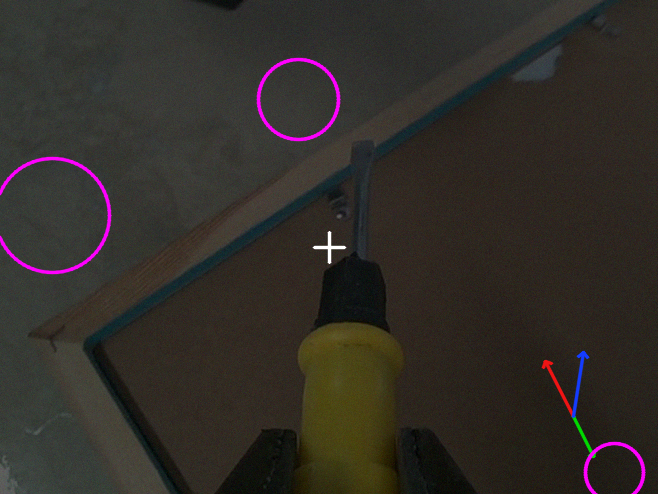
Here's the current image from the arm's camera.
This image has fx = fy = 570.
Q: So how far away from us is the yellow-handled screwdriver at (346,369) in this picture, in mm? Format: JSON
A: {"estimate_mm": 93}
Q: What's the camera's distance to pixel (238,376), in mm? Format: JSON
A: {"estimate_mm": 215}
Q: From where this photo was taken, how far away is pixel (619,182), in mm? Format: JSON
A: {"estimate_mm": 255}
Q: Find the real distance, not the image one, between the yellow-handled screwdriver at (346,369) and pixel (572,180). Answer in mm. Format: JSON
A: {"estimate_mm": 199}
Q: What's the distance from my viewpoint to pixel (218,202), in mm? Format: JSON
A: {"estimate_mm": 259}
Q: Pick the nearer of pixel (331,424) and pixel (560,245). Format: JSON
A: {"estimate": "pixel (331,424)"}
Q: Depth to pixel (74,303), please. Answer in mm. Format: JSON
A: {"estimate_mm": 238}
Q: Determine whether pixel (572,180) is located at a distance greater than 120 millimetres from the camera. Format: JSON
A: {"estimate": true}
